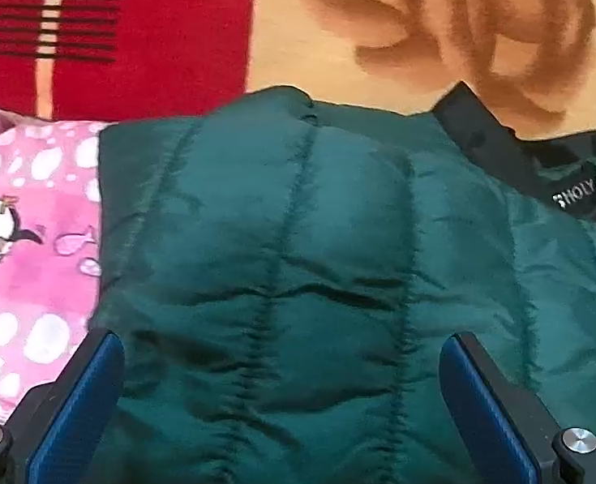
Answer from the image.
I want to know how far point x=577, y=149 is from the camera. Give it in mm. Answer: 284 millimeters.
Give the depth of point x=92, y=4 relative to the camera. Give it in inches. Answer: 10.8 inches.
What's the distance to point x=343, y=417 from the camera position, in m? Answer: 0.137 meters.
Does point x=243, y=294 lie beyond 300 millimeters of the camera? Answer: No.
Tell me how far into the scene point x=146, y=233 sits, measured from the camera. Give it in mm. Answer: 167 millimeters.
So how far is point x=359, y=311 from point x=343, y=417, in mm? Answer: 36 millimeters.
